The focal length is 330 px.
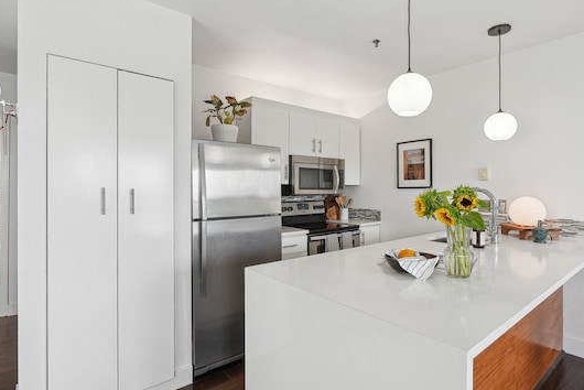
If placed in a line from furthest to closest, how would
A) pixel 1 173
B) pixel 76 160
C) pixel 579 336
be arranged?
pixel 1 173 → pixel 579 336 → pixel 76 160

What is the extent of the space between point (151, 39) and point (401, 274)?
2.03 meters

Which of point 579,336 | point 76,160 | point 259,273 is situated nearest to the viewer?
point 259,273

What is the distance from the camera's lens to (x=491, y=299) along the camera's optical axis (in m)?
1.06

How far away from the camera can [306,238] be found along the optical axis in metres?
3.05

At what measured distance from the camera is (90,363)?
1.89 m

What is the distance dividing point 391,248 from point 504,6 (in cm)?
171

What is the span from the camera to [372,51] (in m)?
2.77

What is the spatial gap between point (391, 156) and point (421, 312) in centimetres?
296

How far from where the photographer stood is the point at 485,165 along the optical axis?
289 centimetres

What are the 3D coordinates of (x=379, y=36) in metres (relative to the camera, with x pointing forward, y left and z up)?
(2.51, -0.69, 1.23)

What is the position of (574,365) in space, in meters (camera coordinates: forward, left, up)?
(2.27, -2.07, -1.24)

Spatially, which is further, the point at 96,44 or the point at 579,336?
the point at 579,336

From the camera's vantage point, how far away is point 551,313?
6.99 feet

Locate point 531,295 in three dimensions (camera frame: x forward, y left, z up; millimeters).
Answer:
(1076, -824, -346)

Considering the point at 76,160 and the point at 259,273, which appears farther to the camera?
the point at 76,160

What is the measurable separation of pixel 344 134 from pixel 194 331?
8.69 ft

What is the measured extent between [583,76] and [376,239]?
7.71 feet

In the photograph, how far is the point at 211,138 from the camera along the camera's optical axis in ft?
10.6

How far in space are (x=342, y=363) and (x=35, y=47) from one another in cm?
209

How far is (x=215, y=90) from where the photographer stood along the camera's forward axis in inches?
131

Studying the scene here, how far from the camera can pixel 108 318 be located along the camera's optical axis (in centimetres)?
194

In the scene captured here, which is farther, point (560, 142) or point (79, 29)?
point (560, 142)
